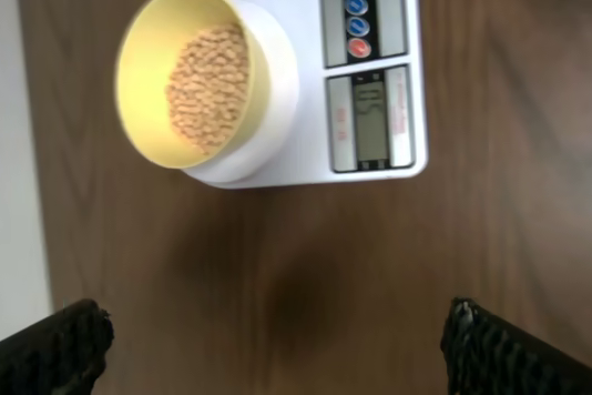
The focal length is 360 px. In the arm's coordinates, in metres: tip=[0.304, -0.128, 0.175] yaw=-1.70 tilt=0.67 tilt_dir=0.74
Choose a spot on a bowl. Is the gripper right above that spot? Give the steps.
Bowl: at (156, 118)
Where the gripper would land: (409, 236)
Offset right in the image ≈ -0.177 m
Offset up in the image ≈ 0.085 m
Image right, in the arm's axes = (cos(yaw), sin(yaw)) = (cos(-1.70), sin(-1.70)) = (-0.129, -0.992)
Image up, in the arm's axes = (-sin(yaw), cos(yaw)) = (0.992, -0.129)
Move = offset right × image right + offset up × image up = -0.177 × (-0.129, -0.992) + 0.085 × (0.992, -0.129) = (0.107, 0.165) m
Target = tip + move = (0.304, -0.128) + (0.107, 0.165) = (0.411, 0.037) m
Length of the move = √(0.107² + 0.165²) = 0.197 m
Lined up (within 0.02 m)? 0.197 ≥ 0.02, so no
